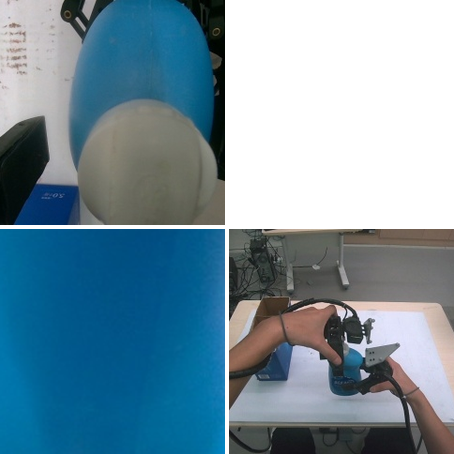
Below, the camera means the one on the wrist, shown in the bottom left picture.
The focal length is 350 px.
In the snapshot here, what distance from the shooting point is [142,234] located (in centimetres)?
4.1

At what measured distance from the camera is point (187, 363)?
5.1 cm

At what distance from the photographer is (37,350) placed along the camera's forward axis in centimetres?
4.8

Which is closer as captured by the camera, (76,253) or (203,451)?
(76,253)

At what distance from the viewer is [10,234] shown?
0.041 meters

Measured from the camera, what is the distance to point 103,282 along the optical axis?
0.142ft

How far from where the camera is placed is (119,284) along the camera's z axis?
4.4cm

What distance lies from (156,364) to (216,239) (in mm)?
17

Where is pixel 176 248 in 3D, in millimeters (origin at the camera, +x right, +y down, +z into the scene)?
(7, -11, 43)

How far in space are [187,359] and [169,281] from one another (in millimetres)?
12

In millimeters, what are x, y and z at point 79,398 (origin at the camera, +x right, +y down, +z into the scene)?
(-5, 8, 51)

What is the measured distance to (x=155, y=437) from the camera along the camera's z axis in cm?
5.5

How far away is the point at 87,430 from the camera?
0.053m

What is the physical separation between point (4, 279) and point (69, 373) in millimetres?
16

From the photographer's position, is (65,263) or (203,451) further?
(203,451)

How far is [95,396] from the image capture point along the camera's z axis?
0.051 meters

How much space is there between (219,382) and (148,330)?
1.6 cm

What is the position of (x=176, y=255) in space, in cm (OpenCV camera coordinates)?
(0.7, -1.0, 4.3)

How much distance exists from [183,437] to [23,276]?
0.035 metres
